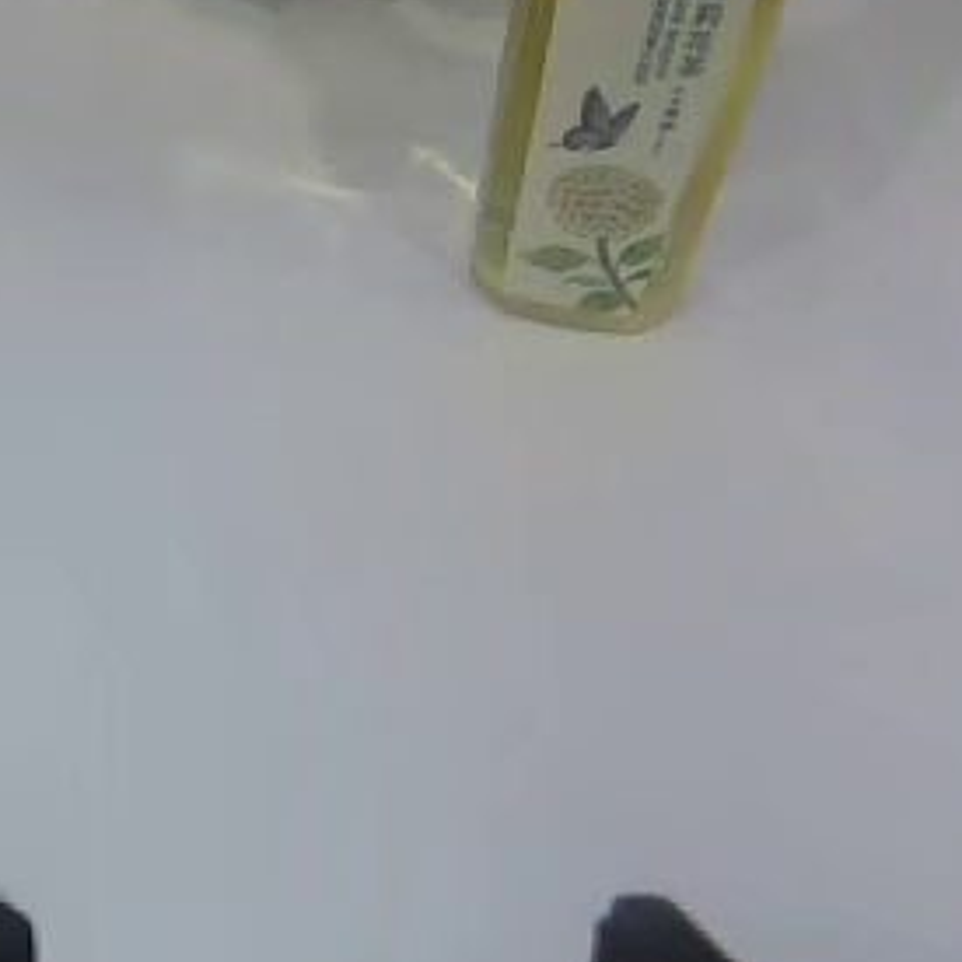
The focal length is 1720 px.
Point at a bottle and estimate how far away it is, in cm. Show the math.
Location: (638, 50)
Edge pixels: (513, 16), (761, 75)
Size in the image = √((761 − 513)² + (75 − 16)²) = 255 px
Physical size ≈ 5.8 cm
Depth = focal length × physical size / size in the image = 1720 × 5.8 / 255 = 39.1 cm
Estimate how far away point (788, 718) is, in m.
0.40
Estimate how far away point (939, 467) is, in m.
0.45
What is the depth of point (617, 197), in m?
0.42
